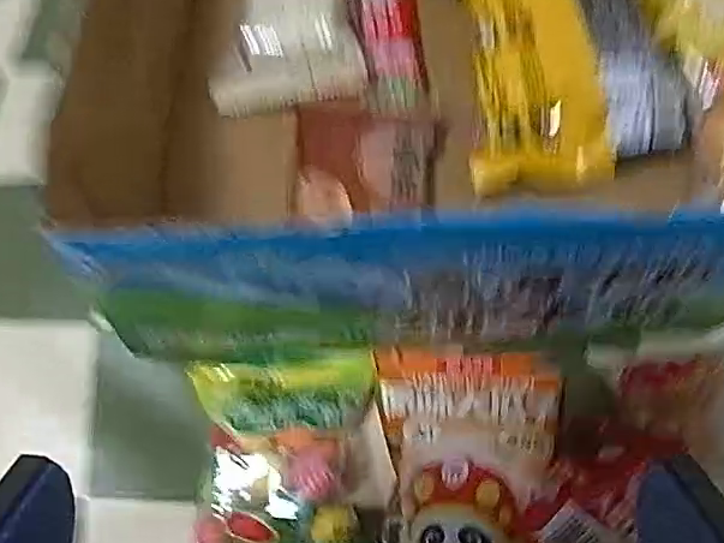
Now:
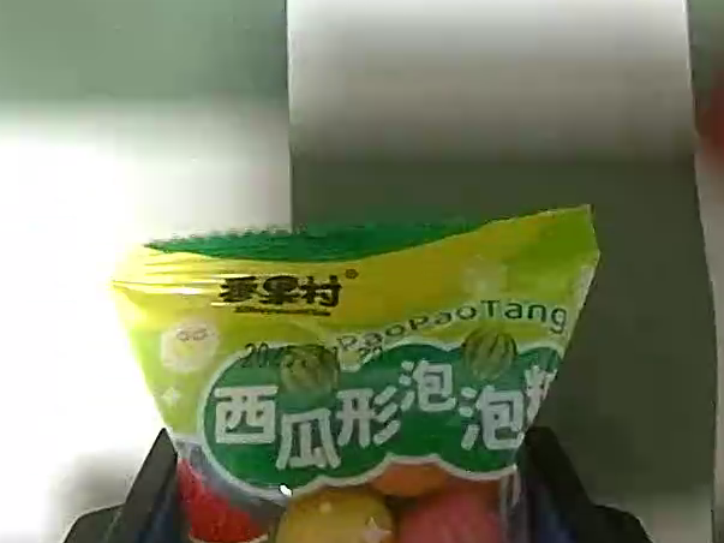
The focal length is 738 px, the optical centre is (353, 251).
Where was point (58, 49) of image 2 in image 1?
[180, 474]
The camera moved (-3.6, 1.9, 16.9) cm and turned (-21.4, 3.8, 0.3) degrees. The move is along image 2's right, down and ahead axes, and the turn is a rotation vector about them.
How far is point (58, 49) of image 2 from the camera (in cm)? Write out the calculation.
Match in image 1: (180, 474)
Lens distortion: too large to triangulate
Depth ≈ 12.3 cm
